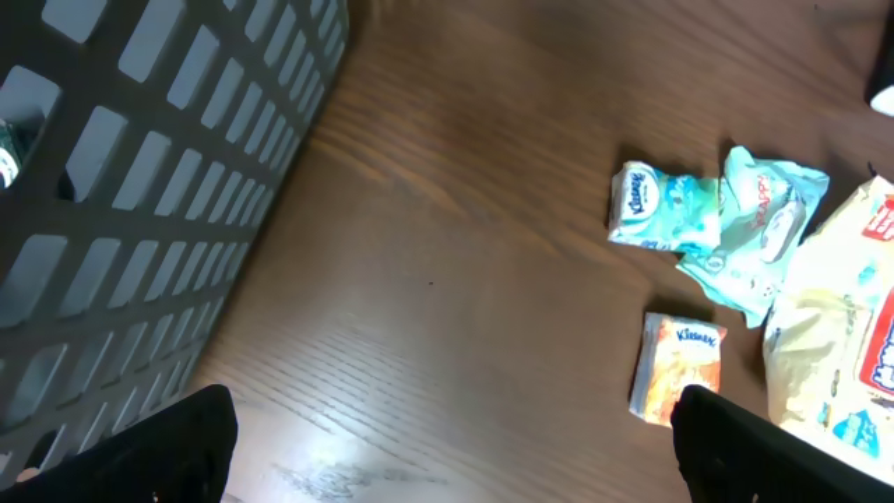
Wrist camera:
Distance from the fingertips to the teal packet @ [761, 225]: 307 mm.
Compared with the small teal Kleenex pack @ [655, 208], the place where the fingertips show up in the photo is lower.
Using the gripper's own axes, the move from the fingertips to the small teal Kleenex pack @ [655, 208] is 137 mm right, 35 mm down and 215 mm forward.
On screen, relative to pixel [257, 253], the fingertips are lower.
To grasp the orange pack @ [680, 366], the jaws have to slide right.
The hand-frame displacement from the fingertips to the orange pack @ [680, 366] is 155 mm right, 131 mm down and 169 mm forward.
